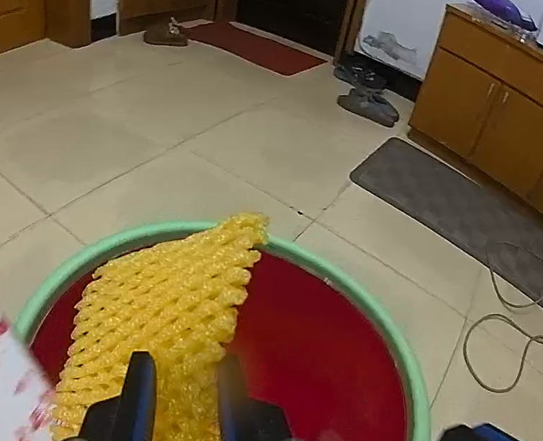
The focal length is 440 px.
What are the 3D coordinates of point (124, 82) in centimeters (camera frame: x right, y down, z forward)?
(-58.0, -57.5, 166.5)

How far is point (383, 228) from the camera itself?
1265mm

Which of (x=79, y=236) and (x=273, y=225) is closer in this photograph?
(x=79, y=236)

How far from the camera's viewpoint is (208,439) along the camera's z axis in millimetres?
109

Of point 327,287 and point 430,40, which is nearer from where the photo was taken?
point 327,287

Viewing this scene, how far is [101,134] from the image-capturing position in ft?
4.40

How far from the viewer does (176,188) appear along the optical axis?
1203 millimetres

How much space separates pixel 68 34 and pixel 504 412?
7.572 feet

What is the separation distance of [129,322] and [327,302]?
202 mm

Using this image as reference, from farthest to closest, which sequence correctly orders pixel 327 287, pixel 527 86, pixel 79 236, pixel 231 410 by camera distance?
pixel 527 86 → pixel 79 236 → pixel 327 287 → pixel 231 410

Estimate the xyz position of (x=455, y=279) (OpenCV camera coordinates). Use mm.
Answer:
(530, 157, 1169)

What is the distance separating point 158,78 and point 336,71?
94.5 centimetres

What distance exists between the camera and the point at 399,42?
6.844 feet

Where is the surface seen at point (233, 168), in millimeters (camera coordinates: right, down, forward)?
(-112, -159, 1332)

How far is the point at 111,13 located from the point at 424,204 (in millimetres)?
1764

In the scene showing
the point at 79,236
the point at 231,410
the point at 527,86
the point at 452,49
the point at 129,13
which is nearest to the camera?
the point at 231,410

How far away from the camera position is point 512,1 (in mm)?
1622

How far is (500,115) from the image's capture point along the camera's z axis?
1449mm

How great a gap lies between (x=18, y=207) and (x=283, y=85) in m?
1.30

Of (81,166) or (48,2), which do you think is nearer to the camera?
(81,166)

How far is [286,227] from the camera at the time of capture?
1.17 m

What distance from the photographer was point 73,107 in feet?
4.74

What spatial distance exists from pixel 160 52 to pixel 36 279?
148.0 centimetres
